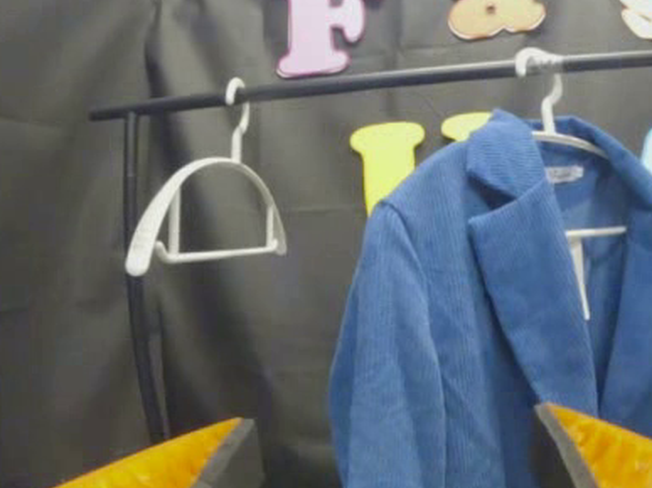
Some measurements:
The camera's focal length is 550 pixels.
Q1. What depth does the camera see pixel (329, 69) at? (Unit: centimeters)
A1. Depth: 131.9 centimeters.

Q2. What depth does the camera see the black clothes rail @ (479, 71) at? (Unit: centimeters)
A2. Depth: 51.5 centimeters.

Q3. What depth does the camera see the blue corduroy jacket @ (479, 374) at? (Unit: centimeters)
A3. Depth: 42.3 centimeters.

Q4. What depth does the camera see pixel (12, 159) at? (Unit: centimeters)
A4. Depth: 96.9 centimeters.

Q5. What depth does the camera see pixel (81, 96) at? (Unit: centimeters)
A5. Depth: 117.8 centimeters.

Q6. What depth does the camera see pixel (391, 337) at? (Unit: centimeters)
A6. Depth: 38.2 centimeters.

